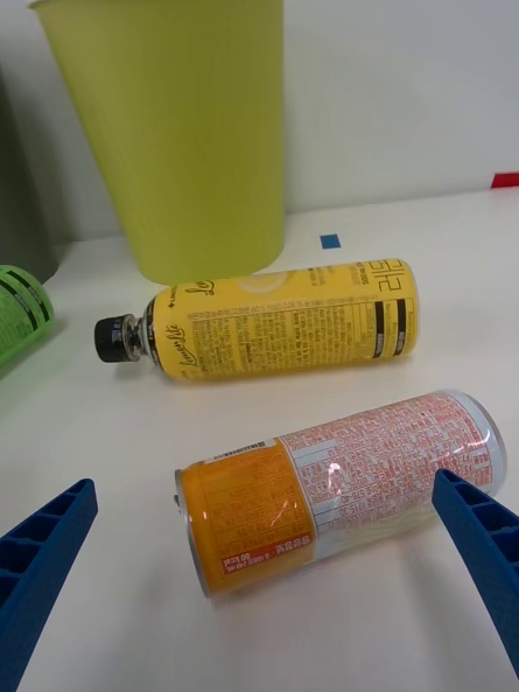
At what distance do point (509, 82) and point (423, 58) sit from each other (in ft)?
0.341

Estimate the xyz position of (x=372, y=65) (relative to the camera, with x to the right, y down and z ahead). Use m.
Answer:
(0.121, -0.299, 0.487)

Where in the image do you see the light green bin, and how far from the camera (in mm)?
(181,119), 349 mm

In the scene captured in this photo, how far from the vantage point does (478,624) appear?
0.562 ft

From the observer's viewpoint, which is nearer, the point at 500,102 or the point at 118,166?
the point at 118,166

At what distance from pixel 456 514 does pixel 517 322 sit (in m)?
0.249

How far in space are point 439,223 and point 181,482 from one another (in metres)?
0.434

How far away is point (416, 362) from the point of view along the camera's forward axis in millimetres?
306

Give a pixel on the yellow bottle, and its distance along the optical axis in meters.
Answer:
(267,322), 0.276 meters

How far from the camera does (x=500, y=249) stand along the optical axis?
430mm

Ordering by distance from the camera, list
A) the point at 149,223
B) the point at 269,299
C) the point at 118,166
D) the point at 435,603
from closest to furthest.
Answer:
1. the point at 435,603
2. the point at 269,299
3. the point at 118,166
4. the point at 149,223

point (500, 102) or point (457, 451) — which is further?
point (500, 102)

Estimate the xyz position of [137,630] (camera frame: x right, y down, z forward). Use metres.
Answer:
(-0.050, 0.117, 0.185)

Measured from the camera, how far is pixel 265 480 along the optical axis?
0.176 meters

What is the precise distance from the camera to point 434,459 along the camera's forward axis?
0.587 feet

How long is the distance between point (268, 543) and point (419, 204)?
494 millimetres

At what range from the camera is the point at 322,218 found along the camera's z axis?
548mm

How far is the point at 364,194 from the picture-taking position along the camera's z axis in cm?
56.9

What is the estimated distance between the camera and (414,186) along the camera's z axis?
1.860ft
